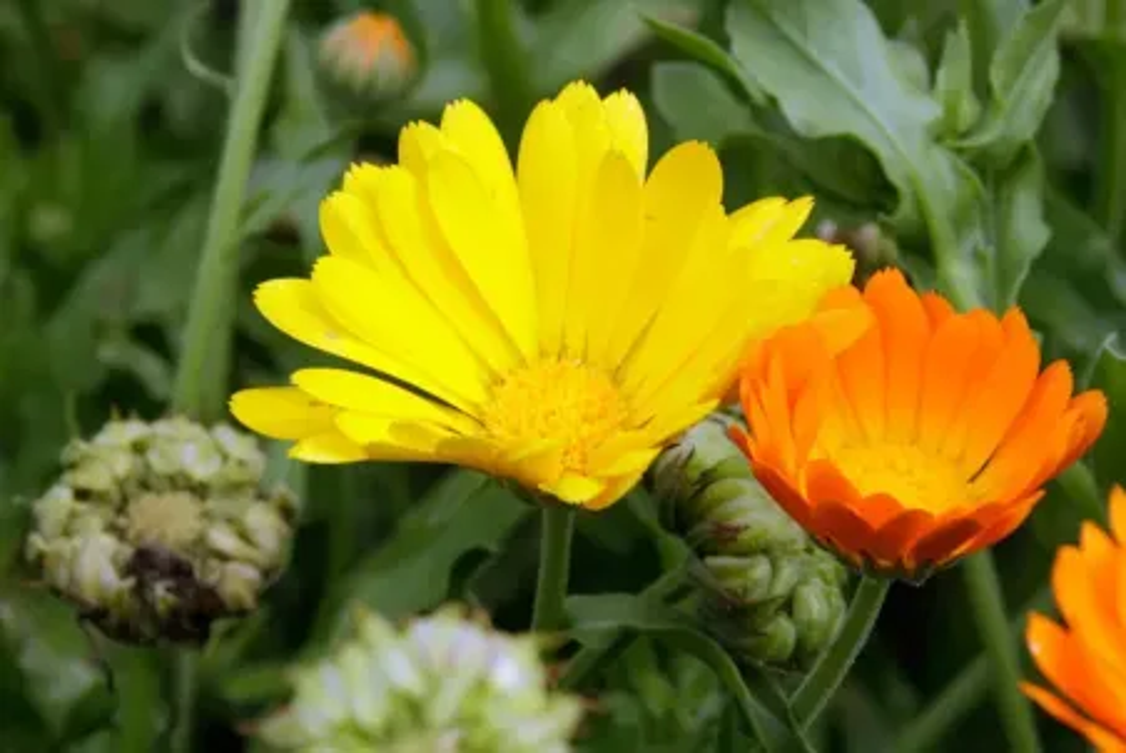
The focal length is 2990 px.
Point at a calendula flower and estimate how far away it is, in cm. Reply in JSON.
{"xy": [531, 302], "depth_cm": 30.8}
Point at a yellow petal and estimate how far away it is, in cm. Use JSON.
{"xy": [549, 213], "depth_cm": 30.0}
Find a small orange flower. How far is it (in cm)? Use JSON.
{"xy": [908, 425], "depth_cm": 30.2}
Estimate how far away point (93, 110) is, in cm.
44.2
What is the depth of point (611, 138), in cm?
30.1
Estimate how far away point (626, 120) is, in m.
0.306
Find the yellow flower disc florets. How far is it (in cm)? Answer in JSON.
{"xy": [556, 410], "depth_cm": 30.6}
